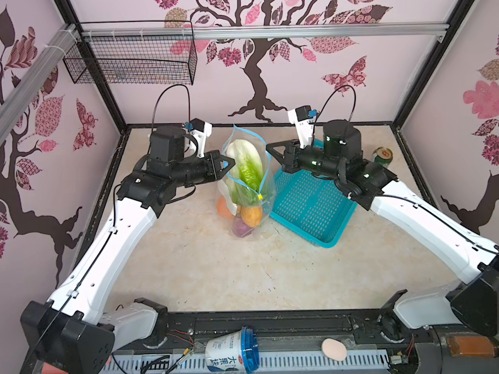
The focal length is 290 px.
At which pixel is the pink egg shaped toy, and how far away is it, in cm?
(335, 350), 71.7 cm
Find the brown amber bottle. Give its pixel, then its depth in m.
(458, 345), 0.697 m
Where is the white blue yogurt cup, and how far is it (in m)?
(240, 349), 0.654 m
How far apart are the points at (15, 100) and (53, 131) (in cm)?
18.0
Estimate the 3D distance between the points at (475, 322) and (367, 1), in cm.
85.1
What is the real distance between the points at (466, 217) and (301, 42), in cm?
79.1
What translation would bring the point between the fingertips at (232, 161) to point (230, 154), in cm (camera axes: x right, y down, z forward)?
-0.8, -1.9, 4.2
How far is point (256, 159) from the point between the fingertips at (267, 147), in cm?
6.1
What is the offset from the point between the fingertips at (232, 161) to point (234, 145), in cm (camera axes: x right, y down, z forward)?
0.2, -4.3, 5.2
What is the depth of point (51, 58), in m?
0.783
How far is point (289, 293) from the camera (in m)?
0.823
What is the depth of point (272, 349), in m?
0.738
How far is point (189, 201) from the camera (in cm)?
101.2
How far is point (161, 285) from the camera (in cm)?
84.0
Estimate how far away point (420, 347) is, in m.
0.736
